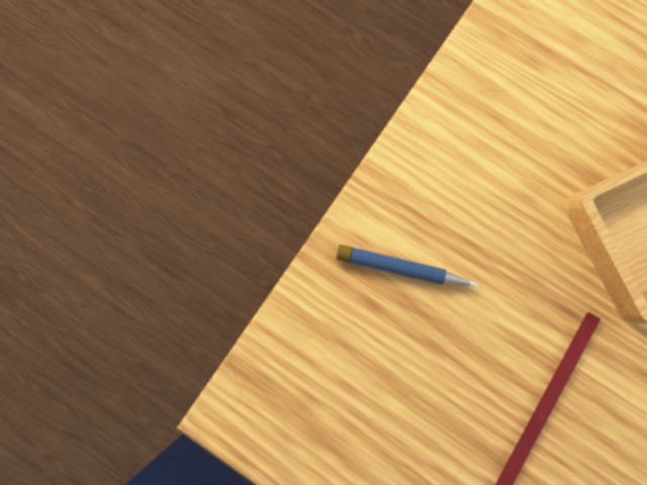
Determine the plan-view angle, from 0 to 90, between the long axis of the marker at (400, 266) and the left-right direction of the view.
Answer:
13 degrees
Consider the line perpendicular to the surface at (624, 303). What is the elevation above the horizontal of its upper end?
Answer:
0 degrees
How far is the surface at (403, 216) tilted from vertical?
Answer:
90 degrees
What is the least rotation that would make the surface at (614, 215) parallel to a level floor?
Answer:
0 degrees
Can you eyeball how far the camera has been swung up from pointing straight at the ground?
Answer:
7 degrees
